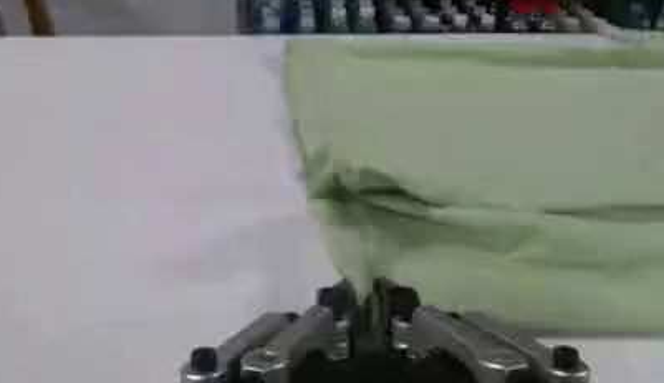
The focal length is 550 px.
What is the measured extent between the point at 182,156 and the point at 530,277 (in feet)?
0.65

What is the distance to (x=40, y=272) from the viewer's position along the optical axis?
0.23 m

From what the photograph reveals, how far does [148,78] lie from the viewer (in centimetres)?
40.2

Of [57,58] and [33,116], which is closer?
[33,116]

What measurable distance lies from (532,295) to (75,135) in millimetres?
272

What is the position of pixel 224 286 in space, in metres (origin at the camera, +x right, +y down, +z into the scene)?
(-0.046, 0.040, 0.234)

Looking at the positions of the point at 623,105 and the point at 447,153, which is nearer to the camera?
the point at 447,153

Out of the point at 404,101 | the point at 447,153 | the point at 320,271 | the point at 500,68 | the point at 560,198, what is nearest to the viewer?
the point at 320,271

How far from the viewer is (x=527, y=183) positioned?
31.1 centimetres

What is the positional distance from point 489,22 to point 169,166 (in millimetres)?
1141

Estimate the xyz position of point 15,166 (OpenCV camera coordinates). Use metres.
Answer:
(-0.174, -0.014, 0.300)

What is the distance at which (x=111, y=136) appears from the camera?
1.087 feet

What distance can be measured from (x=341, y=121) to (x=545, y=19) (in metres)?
1.12

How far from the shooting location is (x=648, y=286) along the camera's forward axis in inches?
9.64

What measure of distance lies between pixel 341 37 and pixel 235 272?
313 mm

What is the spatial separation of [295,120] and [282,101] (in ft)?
0.10

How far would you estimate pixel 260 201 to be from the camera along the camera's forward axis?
0.933 ft

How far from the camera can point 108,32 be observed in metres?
1.73

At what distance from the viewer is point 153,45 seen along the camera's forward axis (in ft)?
1.50

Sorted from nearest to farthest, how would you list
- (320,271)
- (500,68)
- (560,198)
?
(320,271) < (560,198) < (500,68)

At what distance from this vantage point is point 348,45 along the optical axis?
0.47m

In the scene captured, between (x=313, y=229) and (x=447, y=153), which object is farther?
(x=447, y=153)

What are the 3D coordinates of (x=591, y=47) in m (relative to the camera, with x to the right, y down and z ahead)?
(0.247, -0.137, 0.510)
